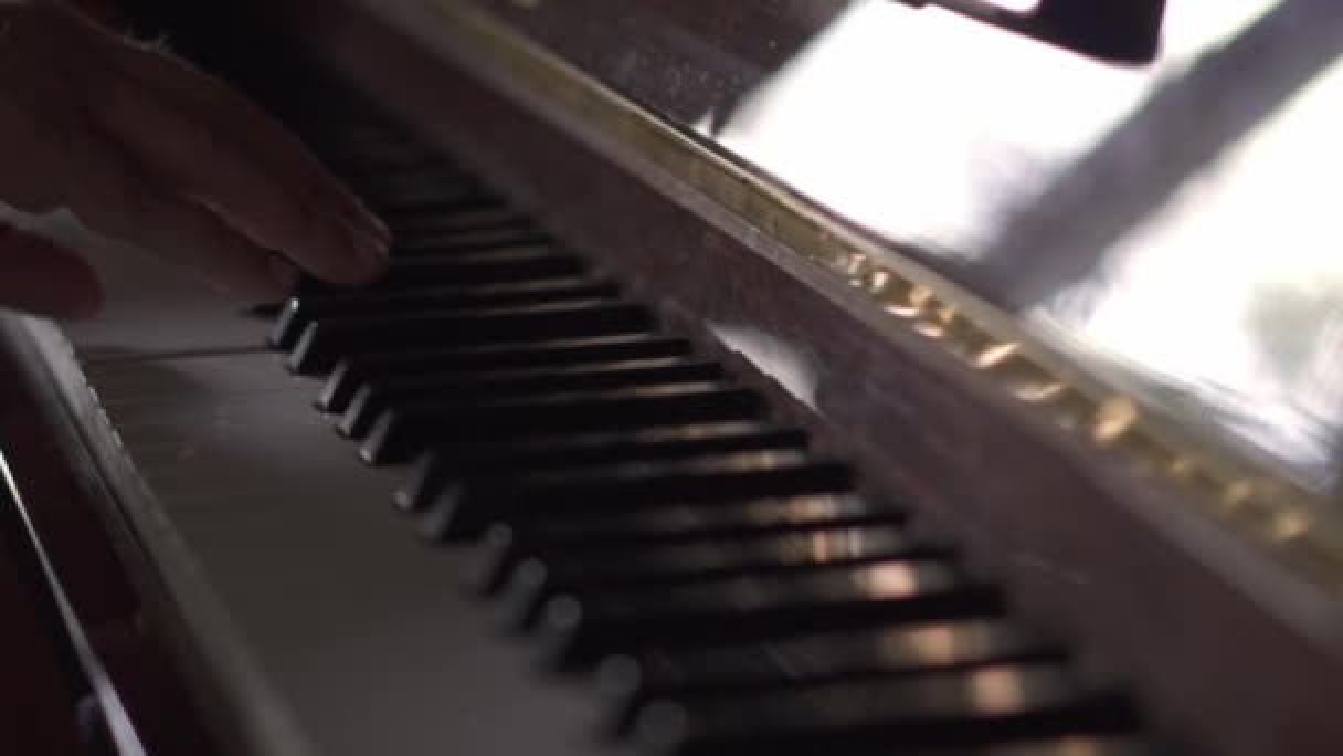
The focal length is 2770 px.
> How long is the black piano key near [816, 659], measured along its longest visible side?
[1] 2 in
[2] 3 in
2
> Distance of the black piano key near [816, 659] from the lens?
[1] 43 in
[2] 9 in
[3] 20 in
3
